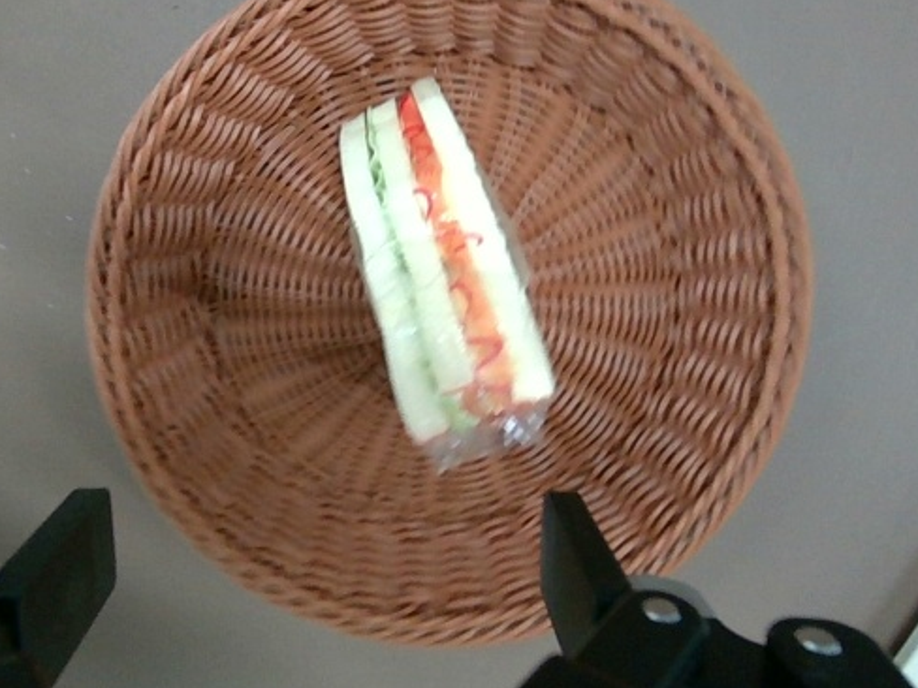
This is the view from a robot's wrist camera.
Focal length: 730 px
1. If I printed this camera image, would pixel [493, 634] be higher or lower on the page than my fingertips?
lower
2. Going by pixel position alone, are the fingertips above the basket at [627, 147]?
no
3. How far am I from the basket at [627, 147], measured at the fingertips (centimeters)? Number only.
22.8
